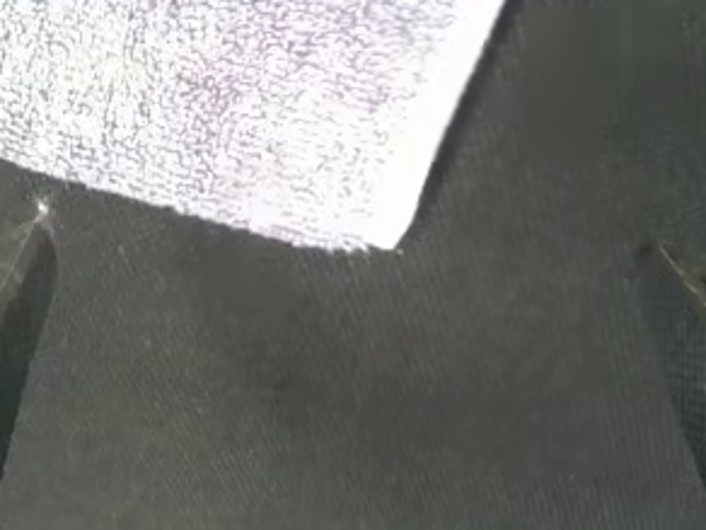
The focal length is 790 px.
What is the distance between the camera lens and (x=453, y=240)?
17.2cm

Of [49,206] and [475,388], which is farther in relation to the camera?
[475,388]

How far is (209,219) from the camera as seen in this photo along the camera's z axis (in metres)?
0.165

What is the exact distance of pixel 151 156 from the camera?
0.156 meters

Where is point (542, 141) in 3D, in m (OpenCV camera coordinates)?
(0.038, -0.025, 0.162)

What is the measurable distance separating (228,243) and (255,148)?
0.079ft

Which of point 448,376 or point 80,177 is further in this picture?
point 448,376

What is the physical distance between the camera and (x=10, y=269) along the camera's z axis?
4.23 inches

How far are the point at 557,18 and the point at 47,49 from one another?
9.6 centimetres

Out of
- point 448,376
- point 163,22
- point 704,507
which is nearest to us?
point 163,22

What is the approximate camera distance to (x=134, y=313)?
0.176 metres

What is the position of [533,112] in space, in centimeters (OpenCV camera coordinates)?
(3.5, -3.0, 16.0)

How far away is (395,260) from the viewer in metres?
0.174

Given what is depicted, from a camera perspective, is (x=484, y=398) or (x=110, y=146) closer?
(x=110, y=146)

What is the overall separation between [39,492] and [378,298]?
10.6cm

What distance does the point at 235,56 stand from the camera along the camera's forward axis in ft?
0.486

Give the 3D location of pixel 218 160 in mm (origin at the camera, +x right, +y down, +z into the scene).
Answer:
(-27, -21, 157)

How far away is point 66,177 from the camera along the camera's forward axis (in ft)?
0.516

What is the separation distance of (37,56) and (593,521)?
177mm

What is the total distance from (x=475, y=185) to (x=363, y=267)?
0.029 meters

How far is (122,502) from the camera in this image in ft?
0.667

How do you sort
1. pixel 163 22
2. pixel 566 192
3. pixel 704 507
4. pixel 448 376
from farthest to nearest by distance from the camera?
1. pixel 704 507
2. pixel 448 376
3. pixel 566 192
4. pixel 163 22
